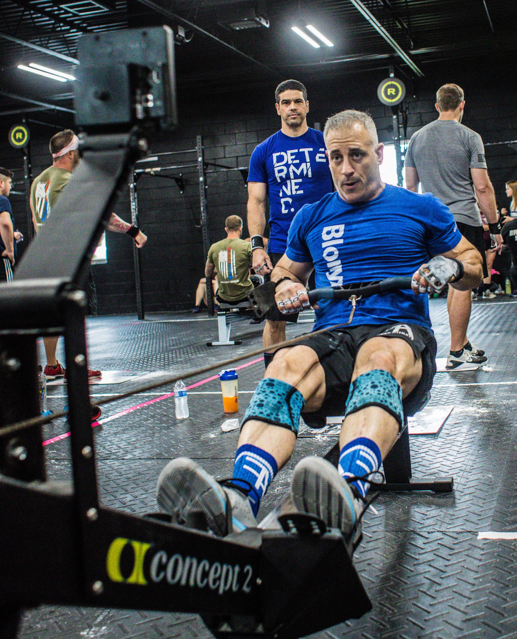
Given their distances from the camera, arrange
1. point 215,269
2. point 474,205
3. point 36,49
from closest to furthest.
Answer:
point 474,205 → point 215,269 → point 36,49

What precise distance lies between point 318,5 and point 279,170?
6.06 metres

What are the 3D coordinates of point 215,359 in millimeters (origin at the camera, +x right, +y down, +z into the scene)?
(-332, 310, 4668)

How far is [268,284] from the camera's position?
185cm

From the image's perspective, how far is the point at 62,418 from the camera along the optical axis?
3.18 meters

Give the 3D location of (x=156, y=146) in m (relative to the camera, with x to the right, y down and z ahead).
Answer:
(-1.98, -3.35, 11.77)

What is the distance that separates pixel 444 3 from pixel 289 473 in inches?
321

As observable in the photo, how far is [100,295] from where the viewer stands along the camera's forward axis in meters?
12.0

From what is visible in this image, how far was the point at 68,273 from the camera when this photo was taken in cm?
68

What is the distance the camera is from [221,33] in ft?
29.2

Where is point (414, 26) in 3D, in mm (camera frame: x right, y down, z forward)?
(2295, -4317, 8969)

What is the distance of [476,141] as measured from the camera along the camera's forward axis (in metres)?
3.65

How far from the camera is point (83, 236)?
0.72 m

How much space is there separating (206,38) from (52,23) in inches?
85.0

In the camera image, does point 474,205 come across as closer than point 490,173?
Yes

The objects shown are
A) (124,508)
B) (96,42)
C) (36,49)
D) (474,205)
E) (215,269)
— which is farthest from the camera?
(36,49)

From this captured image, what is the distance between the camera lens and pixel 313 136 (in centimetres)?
302

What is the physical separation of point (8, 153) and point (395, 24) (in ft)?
26.7

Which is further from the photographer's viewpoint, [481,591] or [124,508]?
[124,508]

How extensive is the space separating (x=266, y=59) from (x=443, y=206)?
357 inches

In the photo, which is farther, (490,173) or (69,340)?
(490,173)

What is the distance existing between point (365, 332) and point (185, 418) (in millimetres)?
1536

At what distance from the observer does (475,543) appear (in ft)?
4.71
